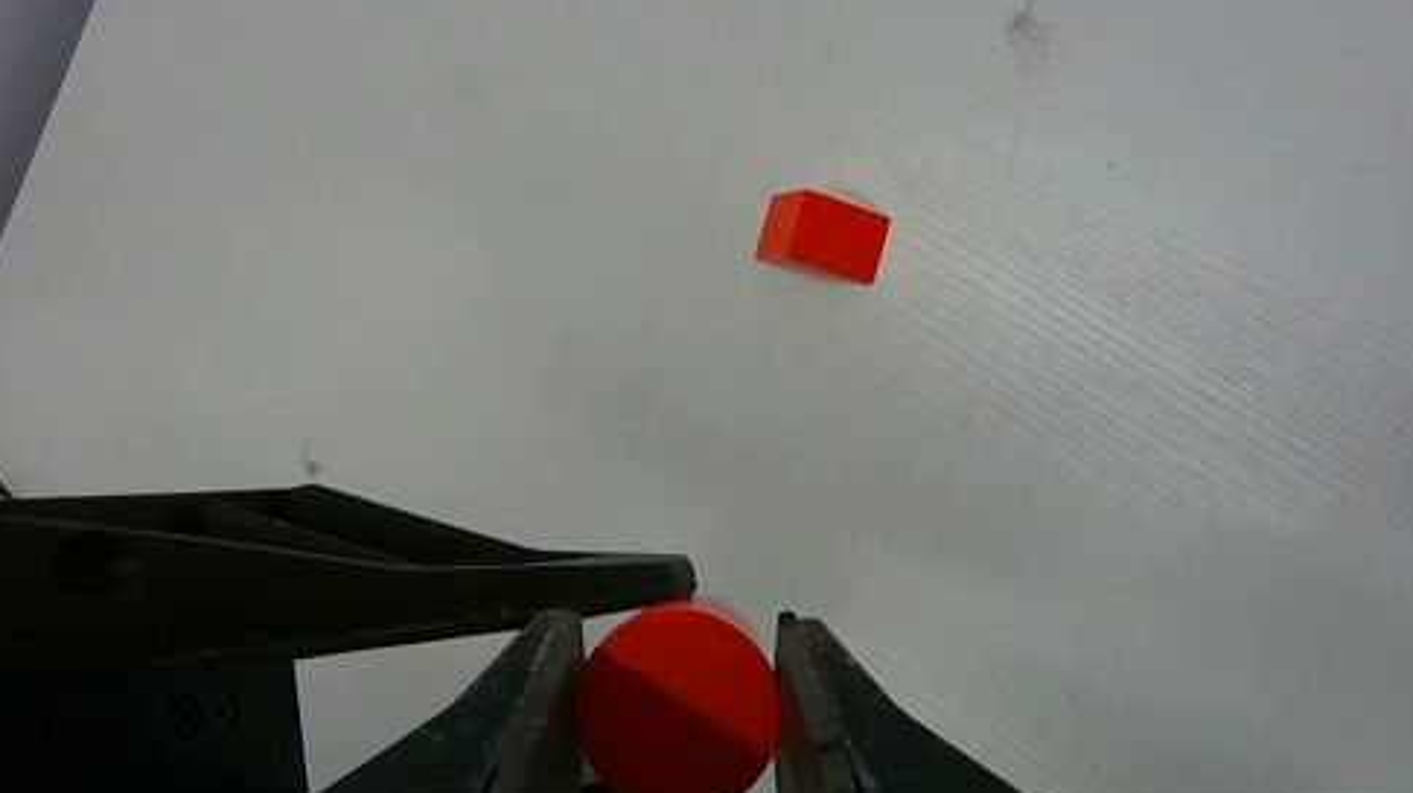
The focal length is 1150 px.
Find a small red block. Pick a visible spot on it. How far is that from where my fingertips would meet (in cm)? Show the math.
Where the fingertips would meet: at (677, 640), depth ≈ 14.9 cm
Small red block: at (825, 234), depth ≈ 40.3 cm
Ahead = object depth - fingertip depth = 40.3 - 14.9 = 25.4 cm
Right of the fingertips ≈ 5.2 cm
Down from the fingertips ≈ -10.6 cm
Total distance = sqrt(ahead^2 + right^2 + down^2) = sqrt(25.4^2 + 5.2^2 + (-10.6)^2) = 28.0 cm
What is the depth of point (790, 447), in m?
0.423
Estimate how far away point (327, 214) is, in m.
0.536
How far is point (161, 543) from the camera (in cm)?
14.4
